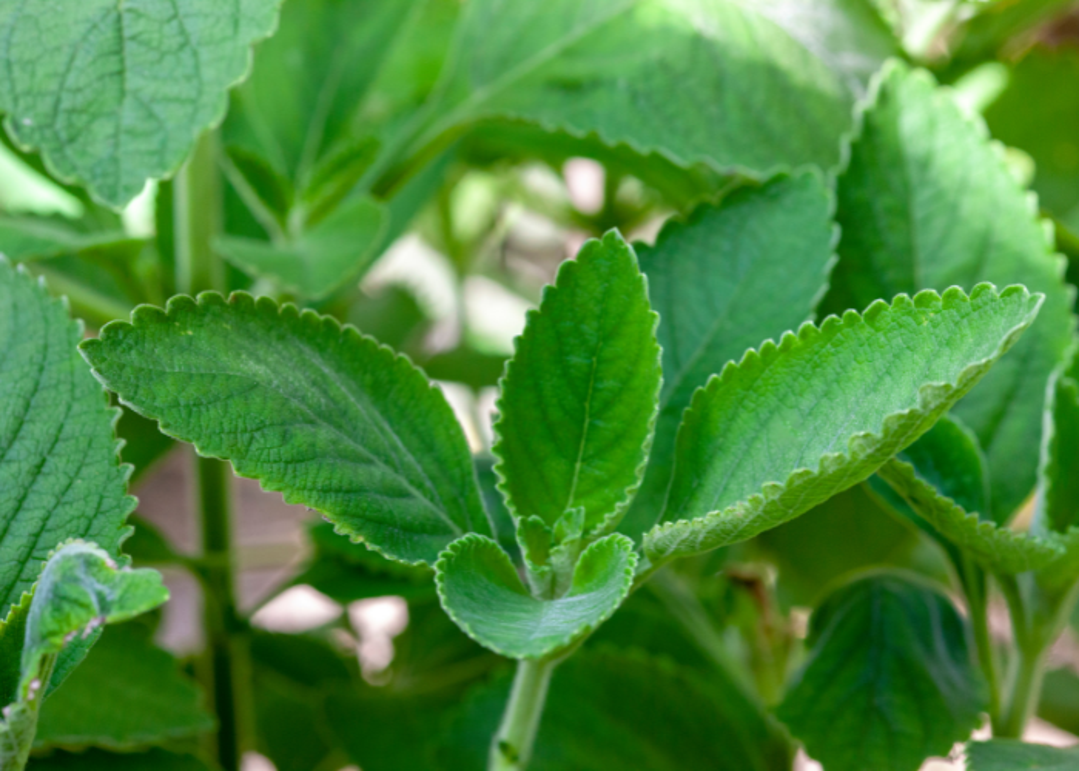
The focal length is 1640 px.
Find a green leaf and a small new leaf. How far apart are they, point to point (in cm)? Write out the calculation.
Green leaf: pixel (947, 242), depth: about 27.5 cm
Small new leaf: pixel (301, 414), depth: about 21.6 cm
Gap across the image: about 10.3 cm
Depth gap = 27.5 - 21.6 = 5.9 cm
Total distance = sqrt(gap across the image^2 + depth gap^2) = sqrt(10.3^2 + 5.9^2) = 11.9 cm
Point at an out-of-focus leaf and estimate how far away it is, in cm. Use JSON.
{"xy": [728, 299], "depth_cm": 26.0}
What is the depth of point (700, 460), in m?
0.232
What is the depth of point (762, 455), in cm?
22.2
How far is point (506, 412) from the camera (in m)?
0.232
